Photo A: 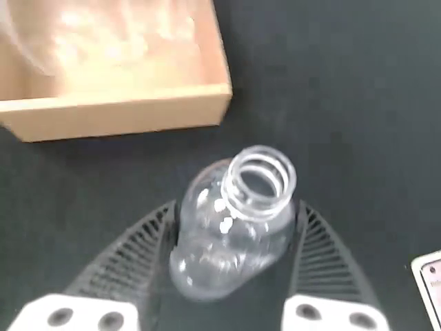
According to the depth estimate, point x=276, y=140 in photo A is 26.8 cm from the camera.
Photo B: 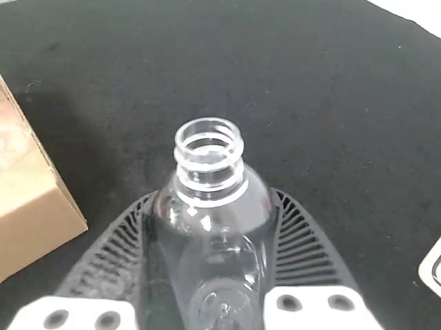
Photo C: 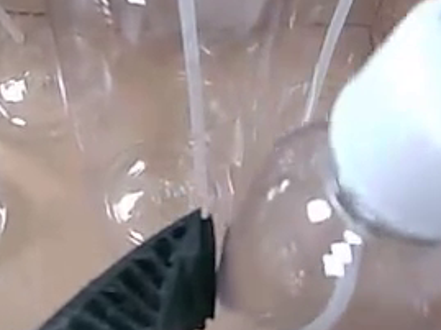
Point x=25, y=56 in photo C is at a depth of 22.8 cm.
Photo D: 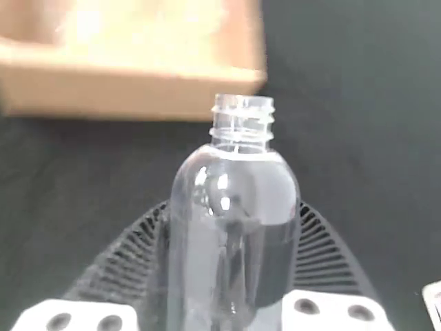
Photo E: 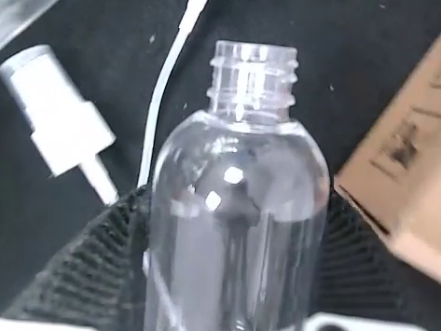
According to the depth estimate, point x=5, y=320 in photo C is 19.2 cm from the camera.
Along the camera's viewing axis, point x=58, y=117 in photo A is 20.9 cm out.
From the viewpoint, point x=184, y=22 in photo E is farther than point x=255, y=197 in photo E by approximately 4.9 cm.
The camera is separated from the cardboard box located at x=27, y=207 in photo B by 15.5 cm.
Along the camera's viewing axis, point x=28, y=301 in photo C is 19.4 cm out.
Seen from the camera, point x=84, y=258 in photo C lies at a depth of 20.0 cm.
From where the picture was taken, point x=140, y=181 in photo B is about 22.1 cm away.
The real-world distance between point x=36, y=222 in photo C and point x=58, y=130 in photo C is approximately 2.8 cm.
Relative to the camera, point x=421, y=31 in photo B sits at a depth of 32.5 cm.
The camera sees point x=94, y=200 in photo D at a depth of 20.0 cm.
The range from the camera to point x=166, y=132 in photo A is 25.7 cm.
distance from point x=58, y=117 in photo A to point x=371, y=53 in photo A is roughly 28.5 cm
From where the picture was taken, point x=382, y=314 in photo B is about 17.1 cm away.
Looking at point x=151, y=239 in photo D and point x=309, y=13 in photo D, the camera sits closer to point x=151, y=239 in photo D.
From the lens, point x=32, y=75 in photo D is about 17.1 cm away.
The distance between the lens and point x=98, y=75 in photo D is 18.0 cm.
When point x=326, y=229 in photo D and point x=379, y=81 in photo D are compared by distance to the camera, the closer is point x=326, y=229 in photo D.
